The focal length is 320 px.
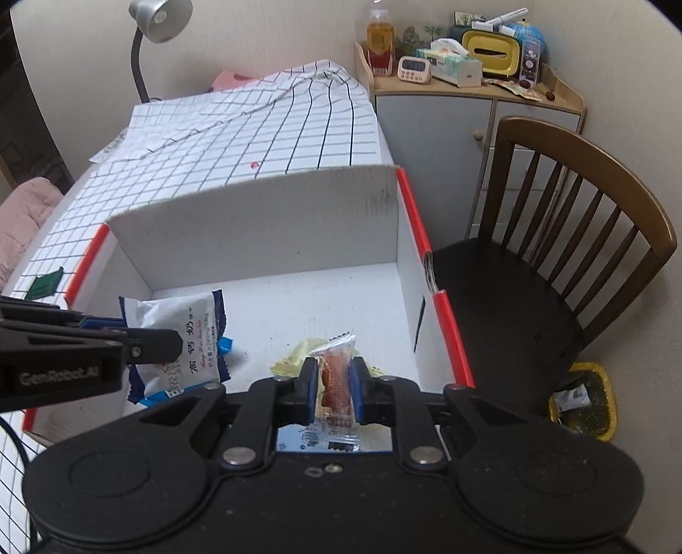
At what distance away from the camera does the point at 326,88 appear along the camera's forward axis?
25.22 inches

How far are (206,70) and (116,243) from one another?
87.9 centimetres

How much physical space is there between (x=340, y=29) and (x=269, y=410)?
1.027 m

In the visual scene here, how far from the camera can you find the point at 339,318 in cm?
27.9

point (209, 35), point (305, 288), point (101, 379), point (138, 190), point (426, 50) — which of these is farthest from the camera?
point (209, 35)

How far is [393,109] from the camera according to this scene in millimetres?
620

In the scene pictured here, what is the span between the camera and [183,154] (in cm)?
55.3

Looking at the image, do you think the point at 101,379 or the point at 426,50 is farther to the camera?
the point at 426,50

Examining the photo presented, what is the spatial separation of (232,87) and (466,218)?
31.84 inches

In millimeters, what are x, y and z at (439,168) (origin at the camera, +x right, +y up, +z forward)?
(266, 313, 742)

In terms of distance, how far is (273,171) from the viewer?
45.2 cm

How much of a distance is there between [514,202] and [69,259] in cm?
99.0

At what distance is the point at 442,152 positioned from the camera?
0.706 m

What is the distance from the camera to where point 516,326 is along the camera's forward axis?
1.913ft

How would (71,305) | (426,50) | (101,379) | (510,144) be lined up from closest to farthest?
(101,379)
(71,305)
(510,144)
(426,50)

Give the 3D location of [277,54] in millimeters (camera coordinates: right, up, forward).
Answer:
(-178, 728, 773)

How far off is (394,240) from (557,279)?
61.5 cm

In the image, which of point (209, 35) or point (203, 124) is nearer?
point (203, 124)

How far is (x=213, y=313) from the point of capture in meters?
0.190

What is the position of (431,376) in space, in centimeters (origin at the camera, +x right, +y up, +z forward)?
(6.0, -5.4, 18.9)

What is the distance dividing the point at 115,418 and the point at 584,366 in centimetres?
96.6

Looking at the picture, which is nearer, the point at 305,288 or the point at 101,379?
the point at 101,379

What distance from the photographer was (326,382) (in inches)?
5.13
